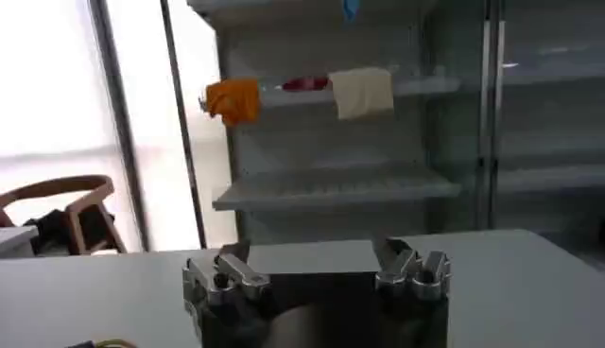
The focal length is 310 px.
Am I right that the cloth at pixel 362,86 is wider than 0.3 m? Return a boolean. -> False
Camera-to-cloth at pixel 362,86 range (m)? Tell me briefly. -> About 1.056 m from the camera.
